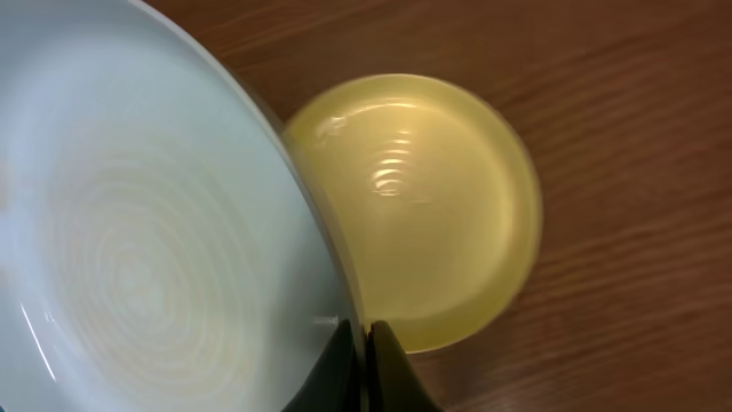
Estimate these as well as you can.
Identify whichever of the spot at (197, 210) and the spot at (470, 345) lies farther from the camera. The spot at (470, 345) is the farther one.
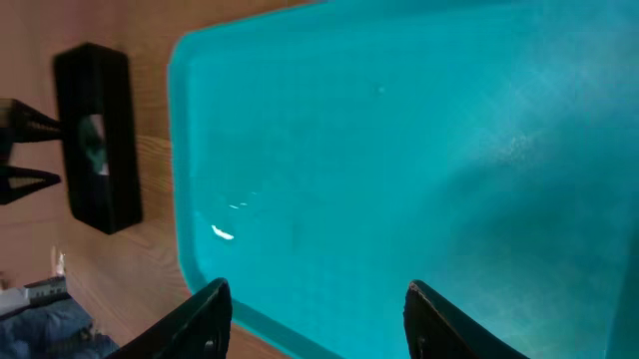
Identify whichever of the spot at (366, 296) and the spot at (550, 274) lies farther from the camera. The spot at (366, 296) is the farther one.
